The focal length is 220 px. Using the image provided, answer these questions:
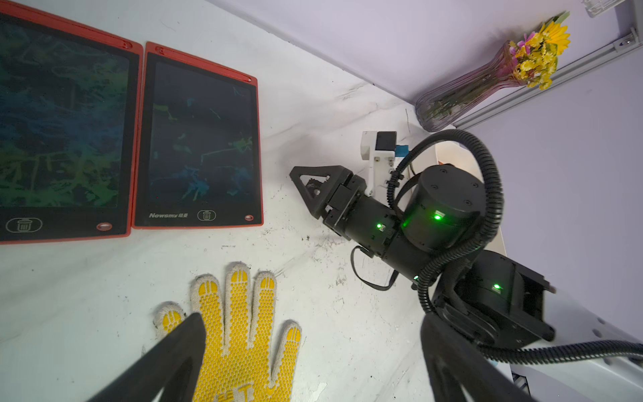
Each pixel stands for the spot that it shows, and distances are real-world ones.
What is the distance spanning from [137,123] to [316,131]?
0.849ft

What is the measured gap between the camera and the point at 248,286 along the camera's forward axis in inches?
11.08

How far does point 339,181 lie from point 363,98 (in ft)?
1.028

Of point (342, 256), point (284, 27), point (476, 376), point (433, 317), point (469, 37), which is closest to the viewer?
point (476, 376)

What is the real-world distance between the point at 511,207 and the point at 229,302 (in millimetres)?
797

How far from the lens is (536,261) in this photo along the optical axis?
61.9cm

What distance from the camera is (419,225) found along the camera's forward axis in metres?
0.215

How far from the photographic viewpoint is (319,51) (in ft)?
1.555

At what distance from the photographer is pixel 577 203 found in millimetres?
564

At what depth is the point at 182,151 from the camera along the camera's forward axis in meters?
0.278

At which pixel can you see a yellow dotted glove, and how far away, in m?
(240, 331), 0.262 m

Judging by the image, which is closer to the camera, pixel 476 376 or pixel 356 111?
pixel 476 376

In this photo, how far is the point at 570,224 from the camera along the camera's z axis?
0.571 m

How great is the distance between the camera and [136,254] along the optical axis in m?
0.235

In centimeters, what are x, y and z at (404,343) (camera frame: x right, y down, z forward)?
(15.7, 24.8, 41.0)

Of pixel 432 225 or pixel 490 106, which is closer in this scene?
pixel 432 225

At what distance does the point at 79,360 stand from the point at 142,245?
100 millimetres

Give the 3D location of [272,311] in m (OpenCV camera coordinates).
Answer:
(-0.058, 0.136, 0.288)
